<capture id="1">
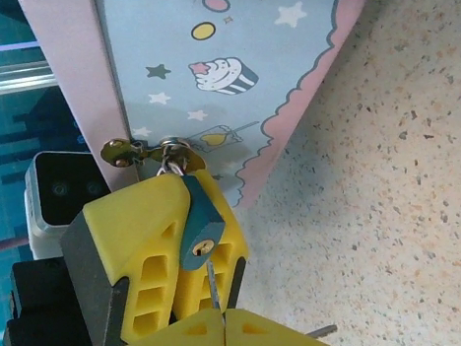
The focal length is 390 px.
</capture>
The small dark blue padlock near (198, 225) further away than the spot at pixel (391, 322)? no
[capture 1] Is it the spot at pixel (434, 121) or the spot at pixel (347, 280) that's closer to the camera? the spot at pixel (434, 121)
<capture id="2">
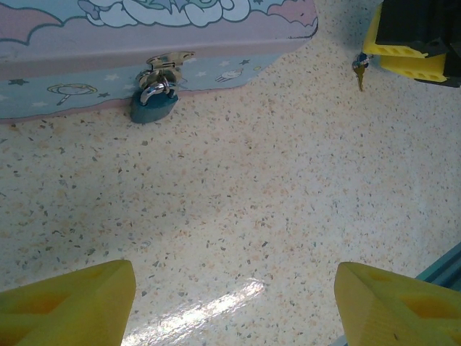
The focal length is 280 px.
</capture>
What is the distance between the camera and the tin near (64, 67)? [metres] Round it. 0.10 meters
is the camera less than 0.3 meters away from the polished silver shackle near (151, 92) yes
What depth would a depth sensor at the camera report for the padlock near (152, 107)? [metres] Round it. 0.16 meters
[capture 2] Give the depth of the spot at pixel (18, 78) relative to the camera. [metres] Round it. 0.10 meters
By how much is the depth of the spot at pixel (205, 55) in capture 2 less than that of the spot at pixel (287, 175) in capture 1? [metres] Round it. 0.12 meters
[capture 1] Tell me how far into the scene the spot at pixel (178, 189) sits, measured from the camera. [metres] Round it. 0.13 meters
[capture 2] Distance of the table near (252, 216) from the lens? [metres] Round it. 0.21 meters
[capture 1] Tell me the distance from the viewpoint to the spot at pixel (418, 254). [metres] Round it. 0.16 meters
